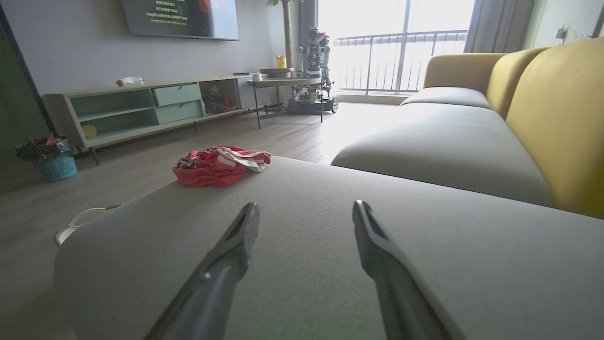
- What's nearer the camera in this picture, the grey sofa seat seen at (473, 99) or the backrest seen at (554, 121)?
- The backrest is the nearer one.
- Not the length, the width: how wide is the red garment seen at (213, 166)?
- 8.3cm or so.
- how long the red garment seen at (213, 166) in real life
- My estimate is 19.3cm.
